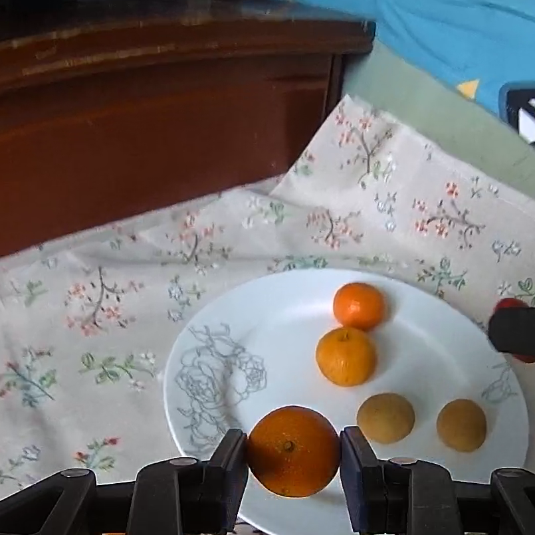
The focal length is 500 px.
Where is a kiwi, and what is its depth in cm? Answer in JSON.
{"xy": [387, 415], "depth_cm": 23.9}
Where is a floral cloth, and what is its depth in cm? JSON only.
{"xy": [21, 370], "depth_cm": 26.0}
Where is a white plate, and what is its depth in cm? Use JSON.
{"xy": [242, 361], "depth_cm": 28.5}
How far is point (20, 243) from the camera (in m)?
0.32
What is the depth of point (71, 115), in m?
0.28
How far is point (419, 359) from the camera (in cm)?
30.3
